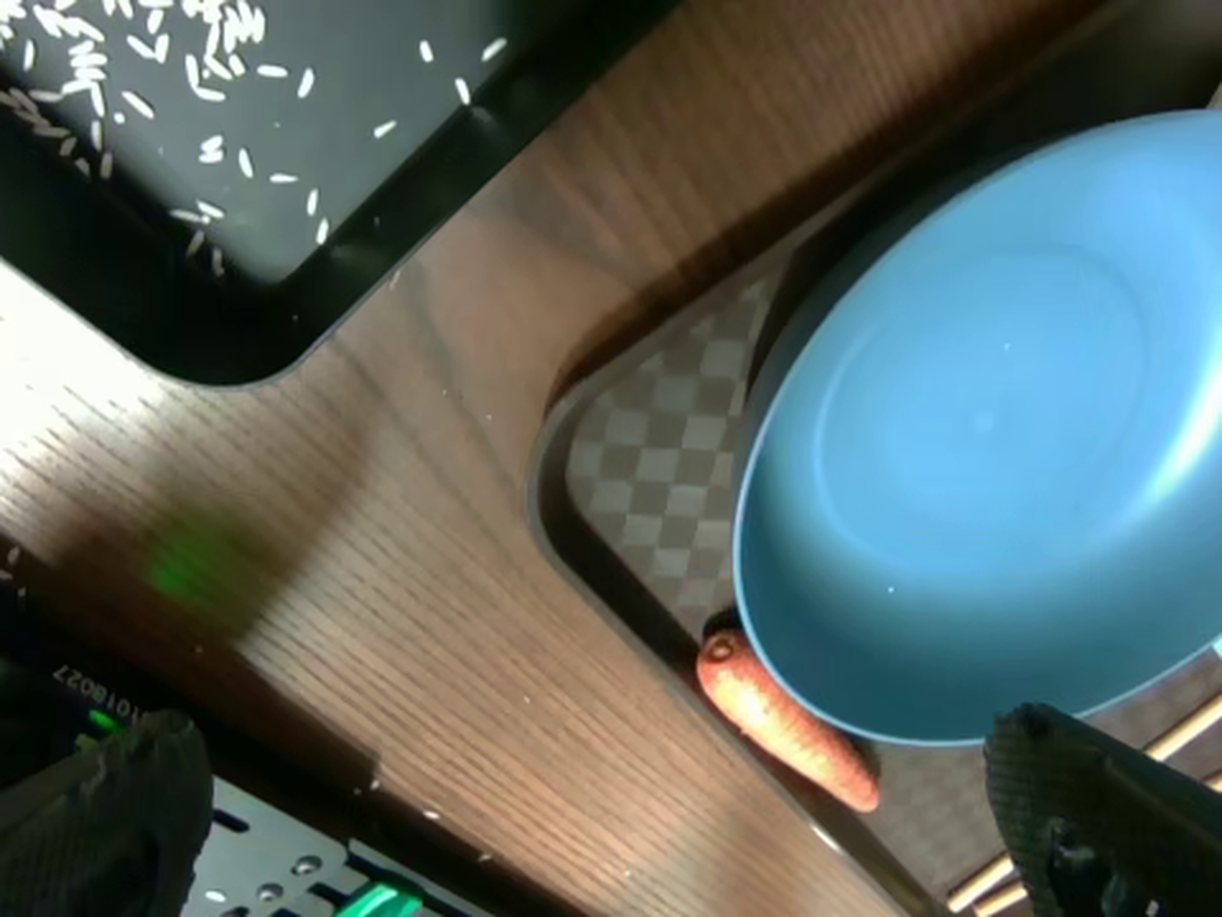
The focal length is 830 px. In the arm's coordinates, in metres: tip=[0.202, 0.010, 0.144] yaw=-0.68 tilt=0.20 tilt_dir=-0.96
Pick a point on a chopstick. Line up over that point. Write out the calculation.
Chopstick: at (1215, 709)
Going straight down, the gripper lands at: (481, 307)
Offset right in the image ≈ 0.325 m
Offset up in the image ≈ -0.206 m
Image right, in the arm's axes = (cos(yaw), sin(yaw)) = (cos(-0.68), sin(-0.68)) = (0.778, -0.629)
Image up, in the arm's axes = (-sin(yaw), cos(yaw)) = (0.629, 0.778)
Move = offset right * image right + offset up * image up = 0.325 * (0.778, -0.629) + (-0.206) * (0.629, 0.778) = (0.123, -0.365) m
Target = tip + move = (0.202, 0.010) + (0.123, -0.365) = (0.325, -0.355) m
Length of the move = sqrt(0.123^2 + (-0.365)^2) = 0.385 m
Lined up before moving (within 0.02 m)? 0.385 >= 0.02, so no
